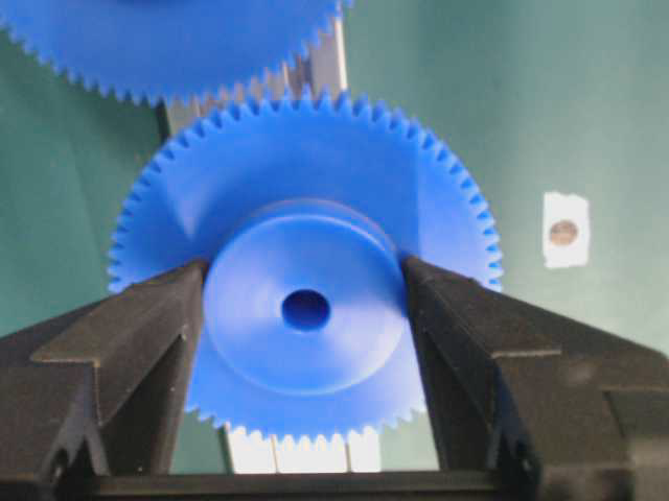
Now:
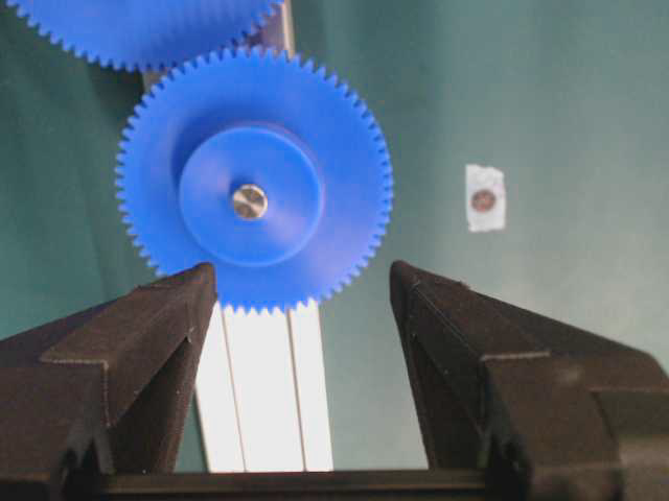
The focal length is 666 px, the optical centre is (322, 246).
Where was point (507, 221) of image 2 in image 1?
[590, 255]
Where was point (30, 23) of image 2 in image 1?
[27, 50]
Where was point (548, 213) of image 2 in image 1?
[638, 244]
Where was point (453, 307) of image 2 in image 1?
on the gripper
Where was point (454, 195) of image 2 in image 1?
[529, 228]
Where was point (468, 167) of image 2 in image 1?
[547, 196]
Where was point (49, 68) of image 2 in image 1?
[46, 95]
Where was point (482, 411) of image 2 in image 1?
on the gripper
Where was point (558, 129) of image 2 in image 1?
[654, 149]
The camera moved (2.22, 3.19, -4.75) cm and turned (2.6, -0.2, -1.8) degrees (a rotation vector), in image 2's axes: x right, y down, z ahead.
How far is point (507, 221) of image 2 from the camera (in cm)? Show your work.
Match in image 1: (590, 255)
Lens distortion: small
Corrected for the turn = (590, 255) rotated by (-2.6, 0.2, 1.8) degrees = (592, 294)
Disparity in x = 592 − 507 = 85 px
Pixels from centre = 592 − 322 = 270 px
Depth = (focal length × move right − pixels from centre × move ahead) / disparity = (666 × 2.22 − 270 × (-4.75)) / 85 = (1478.52 − (-1282.5)) / 85 = 2761.02 / 85 = 32.5 cm
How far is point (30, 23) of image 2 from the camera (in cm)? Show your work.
Match in image 1: (27, 50)
Lens distortion: small
Corrected for the turn = (27, 50) rotated by (-2.6, 0.2, 1.8) degrees = (39, 74)
Disparity in y = 74 − 23 = 51 px
Pixels from centre = 74 − 246 = -172 px
Depth = (focal length × move down − pixels from centre × move ahead) / disparity = (666 × 3.19 − (-172) × (-4.75)) / 51 = (2124.54 − 817) / 51 = 1307.54 / 51 = 25.6 cm
